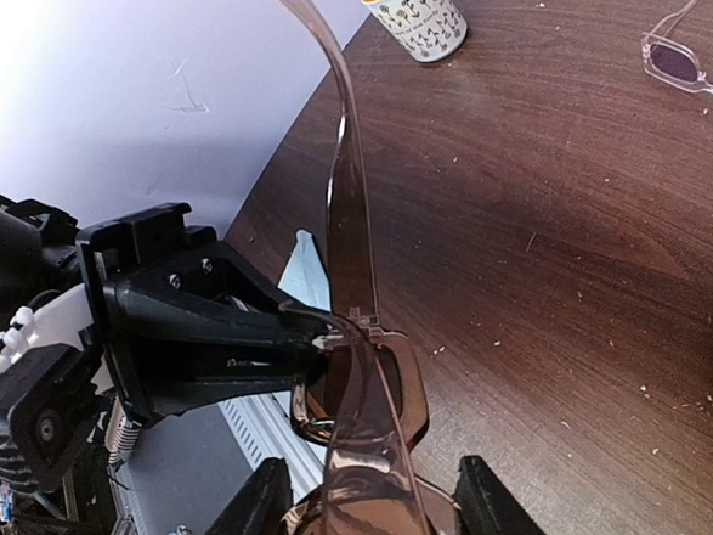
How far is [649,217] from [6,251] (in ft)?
1.35

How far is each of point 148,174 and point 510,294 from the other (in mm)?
596

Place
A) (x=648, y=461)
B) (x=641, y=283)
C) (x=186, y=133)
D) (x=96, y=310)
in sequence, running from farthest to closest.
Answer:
(x=186, y=133), (x=641, y=283), (x=648, y=461), (x=96, y=310)

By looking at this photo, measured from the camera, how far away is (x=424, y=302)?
14.69 inches

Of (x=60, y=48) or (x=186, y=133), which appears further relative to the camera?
(x=186, y=133)

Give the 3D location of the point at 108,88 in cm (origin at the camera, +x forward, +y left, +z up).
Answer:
(52.9, 39.5, 28.0)

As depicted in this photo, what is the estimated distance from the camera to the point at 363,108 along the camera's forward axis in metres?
0.55

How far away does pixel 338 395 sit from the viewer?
13.6 centimetres

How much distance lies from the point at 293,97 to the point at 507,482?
69.0cm

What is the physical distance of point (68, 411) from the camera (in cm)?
11.4

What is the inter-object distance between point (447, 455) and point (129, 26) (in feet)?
2.33

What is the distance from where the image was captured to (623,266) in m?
0.26

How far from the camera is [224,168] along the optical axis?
27.54 inches

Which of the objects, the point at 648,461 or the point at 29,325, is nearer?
the point at 29,325

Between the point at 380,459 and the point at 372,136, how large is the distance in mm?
468

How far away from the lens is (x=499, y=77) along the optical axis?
0.40 meters

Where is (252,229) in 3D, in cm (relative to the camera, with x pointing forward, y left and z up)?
(63.4, 16.5, 6.0)

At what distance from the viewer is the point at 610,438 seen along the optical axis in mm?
227

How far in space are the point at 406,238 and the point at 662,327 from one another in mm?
256

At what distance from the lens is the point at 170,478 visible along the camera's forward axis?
553 millimetres

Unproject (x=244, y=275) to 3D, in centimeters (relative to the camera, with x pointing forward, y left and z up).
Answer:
(18.2, 5.0, -0.4)

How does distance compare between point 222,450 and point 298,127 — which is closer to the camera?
point 222,450

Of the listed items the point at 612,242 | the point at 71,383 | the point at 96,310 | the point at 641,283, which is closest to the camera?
the point at 71,383
